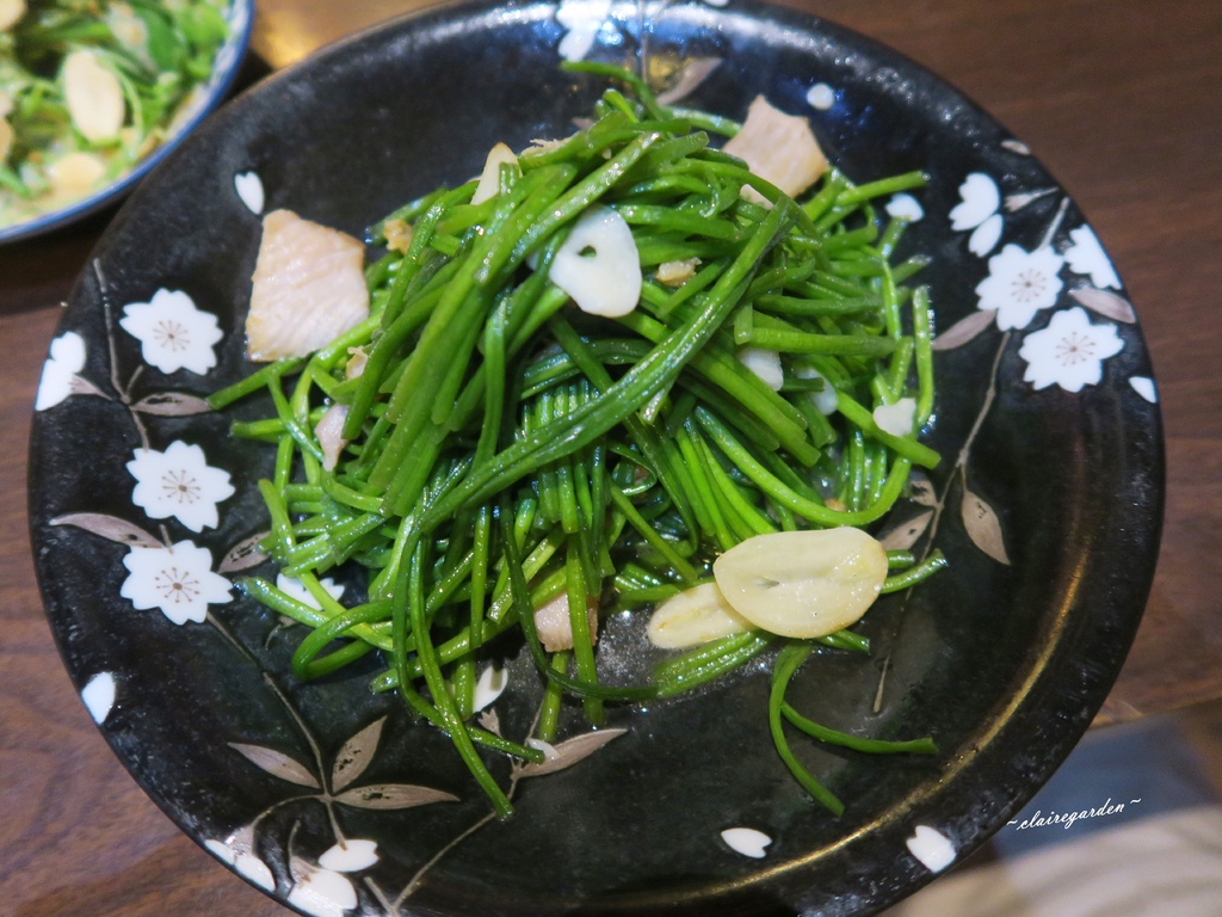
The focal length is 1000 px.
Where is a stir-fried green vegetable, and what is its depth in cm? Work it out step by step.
Position in the image: (597, 422)
Opposite edges: (266, 605), (920, 184)
Size in pixels = sqrt((920 - 266)**2 + (605 - 184)**2) = 778 px
True size ~ 14.1 cm
Distance = focal length * true size / size in pixels = 1000 * 14.1 / 778 = 18.1 cm
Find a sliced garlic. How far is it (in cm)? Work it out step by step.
Position in the image: (803, 579)
Opposite edges: (718, 586), (886, 572)
Size in pixels = sqrt((886 - 718)**2 + (586 - 572)**2) = 169 px
True size ~ 3.0 cm
Distance = focal length * true size / size in pixels = 1000 * 3.0 / 169 = 17.8 cm
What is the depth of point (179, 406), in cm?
19.7
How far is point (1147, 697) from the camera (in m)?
0.195
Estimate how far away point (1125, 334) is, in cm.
18.6
